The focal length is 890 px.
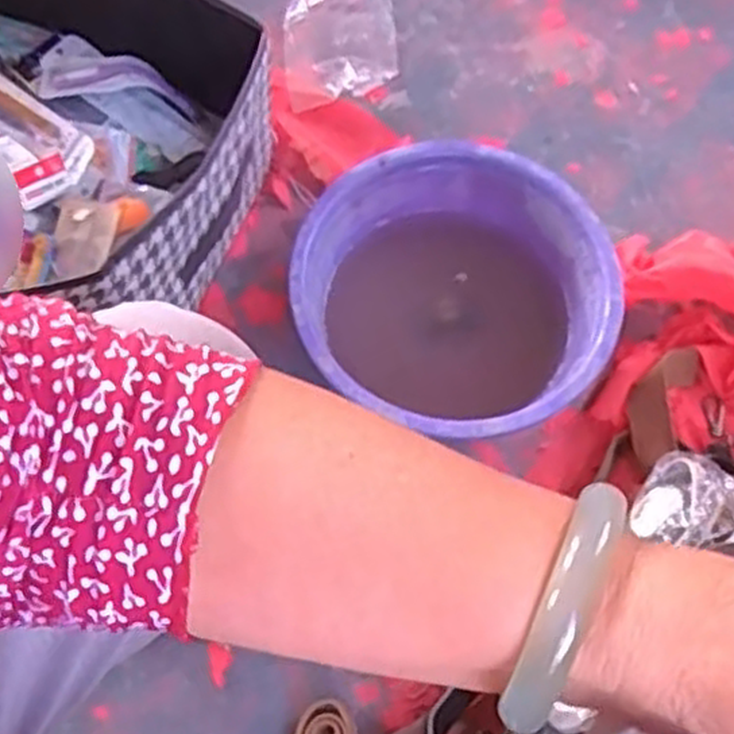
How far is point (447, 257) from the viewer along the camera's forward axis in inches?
35.31

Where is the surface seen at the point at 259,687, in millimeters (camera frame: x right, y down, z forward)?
(-96, 285, 755)

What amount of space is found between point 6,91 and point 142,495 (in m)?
0.79

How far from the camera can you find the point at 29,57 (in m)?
0.94

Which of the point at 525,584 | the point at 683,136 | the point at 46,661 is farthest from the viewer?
the point at 683,136

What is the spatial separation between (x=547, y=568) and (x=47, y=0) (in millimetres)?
894

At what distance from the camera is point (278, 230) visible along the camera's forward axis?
972mm

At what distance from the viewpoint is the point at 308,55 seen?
1041 millimetres

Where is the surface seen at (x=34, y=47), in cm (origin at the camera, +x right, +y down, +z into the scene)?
(-34.5, -32.4, 94.2)

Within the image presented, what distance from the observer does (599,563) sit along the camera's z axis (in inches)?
9.36

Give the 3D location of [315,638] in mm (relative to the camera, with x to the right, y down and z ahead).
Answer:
(-16, 83, 260)

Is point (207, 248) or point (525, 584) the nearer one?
point (525, 584)

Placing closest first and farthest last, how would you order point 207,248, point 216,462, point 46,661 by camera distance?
point 216,462
point 46,661
point 207,248

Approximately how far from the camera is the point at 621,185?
1.01 m

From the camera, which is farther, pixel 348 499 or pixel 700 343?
pixel 700 343

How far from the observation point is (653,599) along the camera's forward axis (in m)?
0.23

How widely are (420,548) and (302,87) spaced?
84.9 centimetres

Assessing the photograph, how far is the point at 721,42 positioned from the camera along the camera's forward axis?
1.09 m

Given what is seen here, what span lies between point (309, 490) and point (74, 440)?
71mm

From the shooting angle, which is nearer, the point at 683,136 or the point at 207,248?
the point at 207,248

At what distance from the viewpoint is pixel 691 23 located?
1112 millimetres

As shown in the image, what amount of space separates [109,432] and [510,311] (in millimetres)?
685

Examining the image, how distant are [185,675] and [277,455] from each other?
1.915 feet
